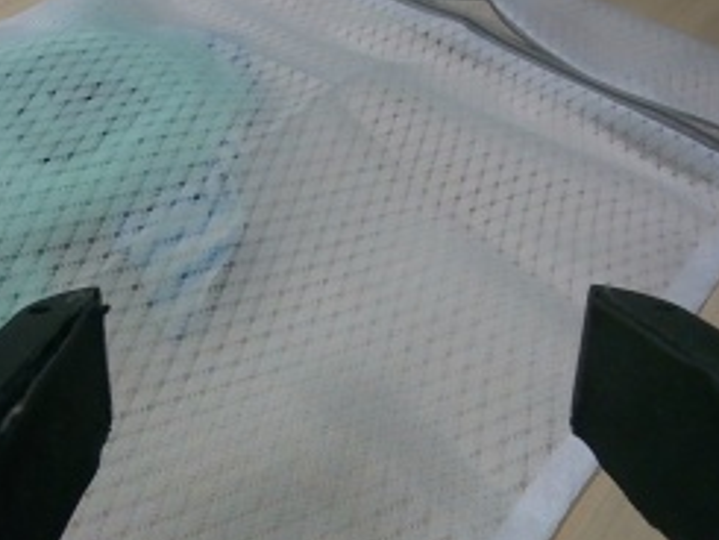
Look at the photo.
Estimate depth: pixel (98,13).
10.5 in
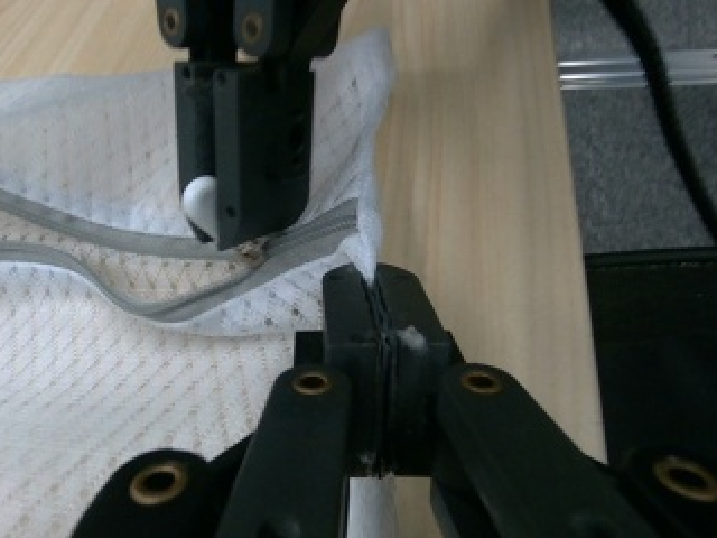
Estimate depth: the zipper at (21,249).
5.8 in
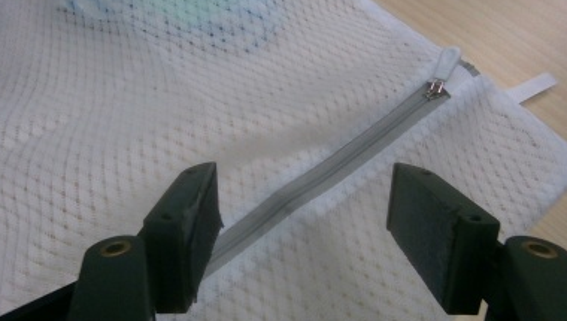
Estimate depth: the small white tag at (533,88).
8.0 in
